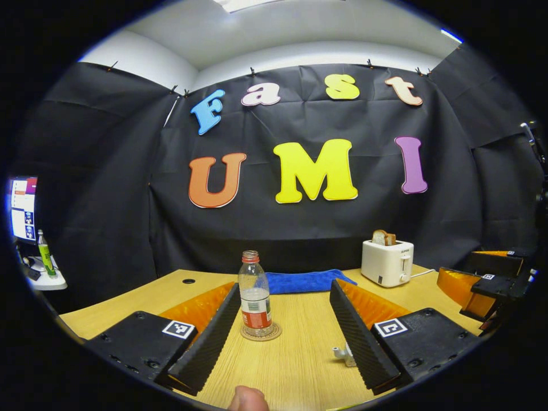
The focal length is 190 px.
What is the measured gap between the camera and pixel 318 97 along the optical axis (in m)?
0.74

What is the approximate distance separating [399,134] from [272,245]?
789 millimetres

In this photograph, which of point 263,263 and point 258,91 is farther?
point 258,91

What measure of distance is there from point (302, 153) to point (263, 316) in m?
0.67

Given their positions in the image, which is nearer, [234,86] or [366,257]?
[366,257]

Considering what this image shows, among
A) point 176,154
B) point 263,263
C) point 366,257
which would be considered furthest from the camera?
point 176,154

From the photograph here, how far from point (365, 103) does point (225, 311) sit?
100.4cm

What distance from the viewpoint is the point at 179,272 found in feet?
2.24

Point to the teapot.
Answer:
[343, 355]

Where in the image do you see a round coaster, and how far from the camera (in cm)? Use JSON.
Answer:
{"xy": [261, 332], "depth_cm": 26.6}

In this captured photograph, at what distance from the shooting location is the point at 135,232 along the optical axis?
0.66 meters

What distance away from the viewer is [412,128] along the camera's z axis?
0.59 metres

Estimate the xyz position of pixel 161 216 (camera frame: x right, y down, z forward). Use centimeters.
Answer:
(-57.2, 5.8, 78.4)

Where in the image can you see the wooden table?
(295, 365)

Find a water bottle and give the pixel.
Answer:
(256, 294)

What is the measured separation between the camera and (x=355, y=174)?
658 millimetres

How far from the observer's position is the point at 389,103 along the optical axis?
0.63 metres

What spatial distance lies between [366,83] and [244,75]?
768mm

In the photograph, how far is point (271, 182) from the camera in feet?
2.42

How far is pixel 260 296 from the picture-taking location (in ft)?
0.88

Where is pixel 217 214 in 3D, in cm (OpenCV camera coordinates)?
(-24.3, 4.2, 74.5)
